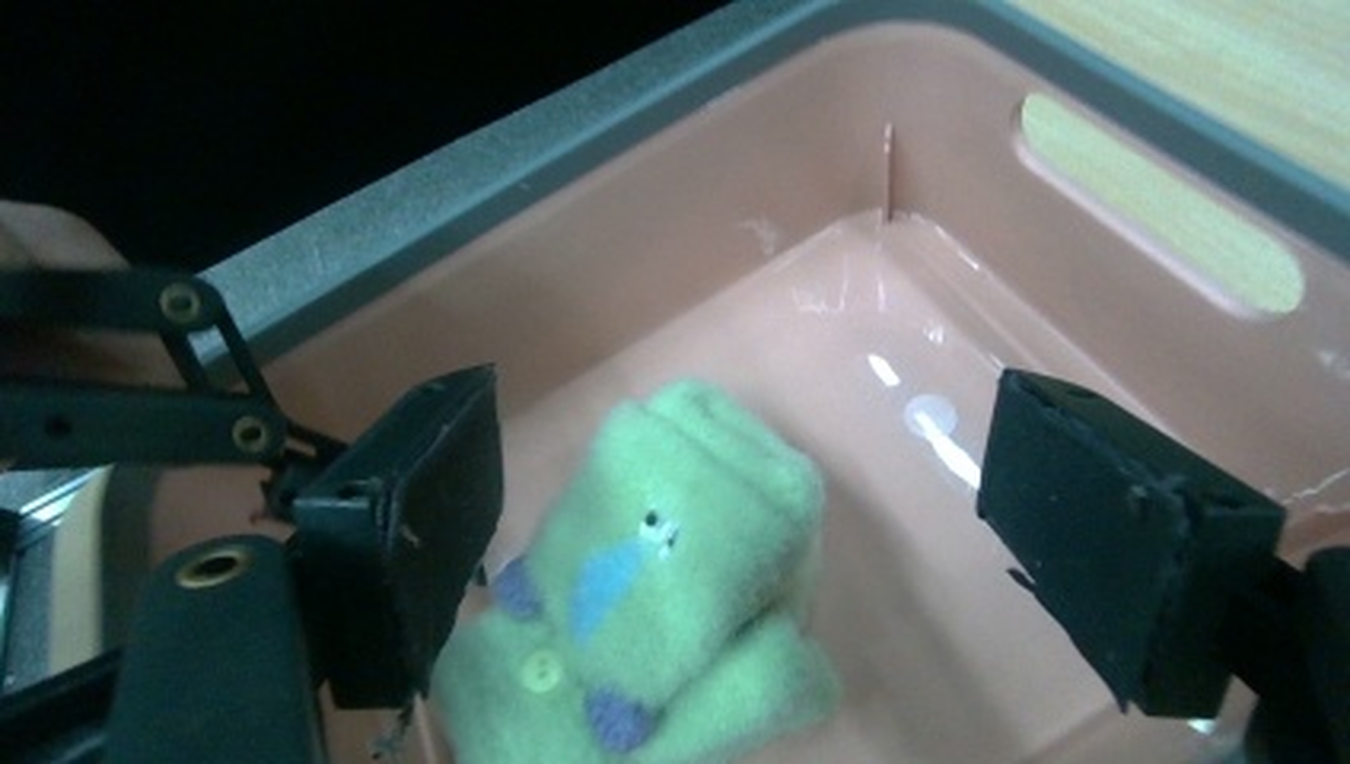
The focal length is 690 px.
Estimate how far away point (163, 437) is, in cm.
10.8
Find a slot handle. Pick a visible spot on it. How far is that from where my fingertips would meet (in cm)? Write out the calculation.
Where the fingertips would meet: at (728, 421), depth: about 11.2 cm
Slot handle: at (1147, 198), depth: about 17.7 cm
Forward = object depth - fingertip depth = 17.7 - 11.2 = 6.5 cm
Right of the fingertips: about 11.3 cm
Down from the fingertips: about -5.4 cm
Distance = sqrt(forward^2 + right^2 + down^2) = sqrt(6.5^2 + 11.3^2 + (-5.4)^2) = 14.1 cm
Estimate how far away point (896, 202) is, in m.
0.26
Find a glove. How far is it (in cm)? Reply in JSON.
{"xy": [670, 587], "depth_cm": 16.2}
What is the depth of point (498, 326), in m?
0.23
